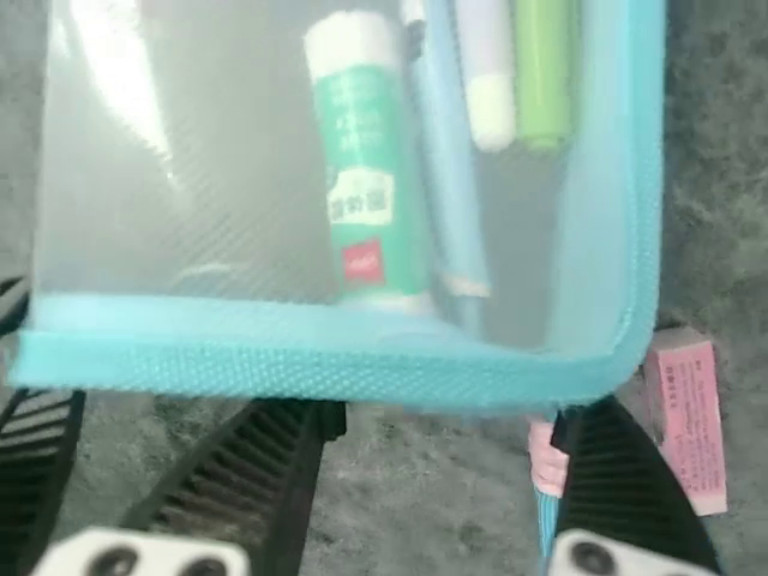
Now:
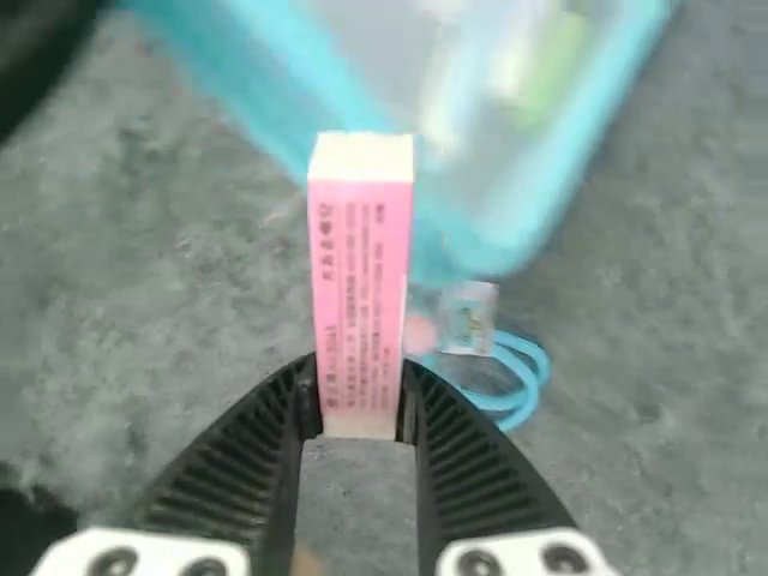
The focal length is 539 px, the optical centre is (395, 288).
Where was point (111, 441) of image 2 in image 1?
out of view
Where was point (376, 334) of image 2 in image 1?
moved
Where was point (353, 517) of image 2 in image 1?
out of view
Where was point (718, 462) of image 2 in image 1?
out of view
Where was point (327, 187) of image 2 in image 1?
moved
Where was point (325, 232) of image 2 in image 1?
moved
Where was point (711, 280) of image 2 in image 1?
out of view
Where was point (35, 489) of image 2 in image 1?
out of view
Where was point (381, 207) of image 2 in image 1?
moved
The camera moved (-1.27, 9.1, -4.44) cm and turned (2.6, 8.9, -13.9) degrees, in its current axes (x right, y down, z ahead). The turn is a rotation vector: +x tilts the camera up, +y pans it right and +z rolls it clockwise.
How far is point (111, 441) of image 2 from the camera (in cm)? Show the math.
In image 1: out of view, so can't triangulate
Depth ~ 23.7 cm
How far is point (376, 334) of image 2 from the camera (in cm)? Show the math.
In image 1: it moved, so can't triangulate
Depth ~ 10.1 cm
